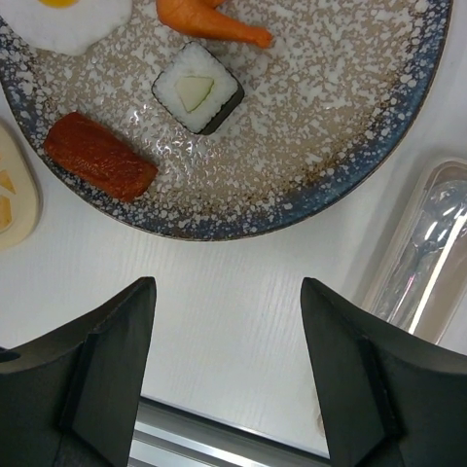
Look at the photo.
<question>how far from the sushi roll are the gripper tips right now
[A] 23.6 cm
[B] 12.5 cm</question>
<answer>B</answer>
<question>How far in the gripper's pointing direction does the speckled plate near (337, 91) lie beyond the fingertips?
[A] 13.2 cm
[B] 20.1 cm</question>
<answer>A</answer>
<question>How far away is the fried egg from the hand's fingertips?
[A] 11.7 cm
[B] 20.2 cm</question>
<answer>B</answer>
<question>Do you need to move left to be aligned with the speckled plate?
[A] Yes
[B] No</question>
<answer>B</answer>
